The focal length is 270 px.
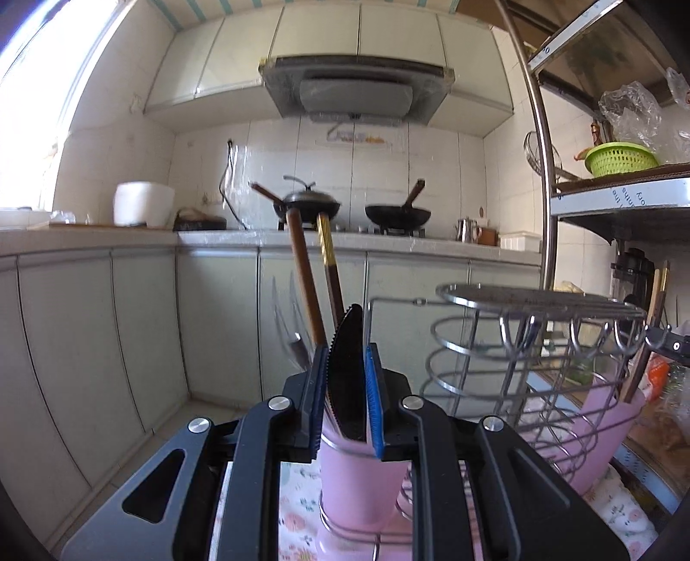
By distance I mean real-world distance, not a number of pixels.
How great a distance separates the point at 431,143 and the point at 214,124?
137.7cm

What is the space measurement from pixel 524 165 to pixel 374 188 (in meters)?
0.838

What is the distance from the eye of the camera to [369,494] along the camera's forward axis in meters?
0.121

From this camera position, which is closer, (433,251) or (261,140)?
(433,251)

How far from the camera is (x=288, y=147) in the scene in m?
1.393

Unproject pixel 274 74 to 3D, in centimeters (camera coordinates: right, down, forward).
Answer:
(-32.9, -97.9, 91.4)

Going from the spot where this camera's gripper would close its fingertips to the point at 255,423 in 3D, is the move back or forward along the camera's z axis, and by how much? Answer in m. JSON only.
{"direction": "back", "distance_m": 0.062}

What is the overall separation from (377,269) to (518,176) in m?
0.912

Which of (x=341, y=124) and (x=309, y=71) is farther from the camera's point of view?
(x=341, y=124)

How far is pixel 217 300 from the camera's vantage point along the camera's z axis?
94.3cm

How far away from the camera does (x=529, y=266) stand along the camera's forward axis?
91.5 cm

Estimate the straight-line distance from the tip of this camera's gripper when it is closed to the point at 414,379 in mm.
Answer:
958

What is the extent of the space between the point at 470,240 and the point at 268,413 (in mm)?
1323

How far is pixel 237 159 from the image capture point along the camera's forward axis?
1395 millimetres

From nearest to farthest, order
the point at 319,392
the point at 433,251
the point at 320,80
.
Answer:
the point at 319,392 → the point at 433,251 → the point at 320,80

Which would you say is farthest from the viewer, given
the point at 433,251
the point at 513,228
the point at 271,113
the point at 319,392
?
the point at 271,113

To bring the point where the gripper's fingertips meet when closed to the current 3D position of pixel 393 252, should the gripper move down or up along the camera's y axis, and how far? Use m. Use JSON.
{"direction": "up", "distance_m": 0.149}

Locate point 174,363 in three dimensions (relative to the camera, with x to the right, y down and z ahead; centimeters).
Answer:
(-71.9, 32.9, 91.2)

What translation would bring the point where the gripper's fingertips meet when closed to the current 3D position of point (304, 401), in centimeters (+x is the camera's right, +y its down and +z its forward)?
(-1.4, 0.5, -4.7)

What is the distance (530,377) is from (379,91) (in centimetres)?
134.7

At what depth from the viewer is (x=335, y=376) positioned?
116mm

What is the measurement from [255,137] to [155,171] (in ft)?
2.283

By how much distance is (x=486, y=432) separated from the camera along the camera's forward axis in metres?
0.062

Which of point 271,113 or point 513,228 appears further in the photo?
point 271,113

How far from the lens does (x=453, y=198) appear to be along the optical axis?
4.663 feet

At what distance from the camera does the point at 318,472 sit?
0.247 meters

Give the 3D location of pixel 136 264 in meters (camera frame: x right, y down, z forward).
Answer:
(-0.695, -0.067, 0.682)
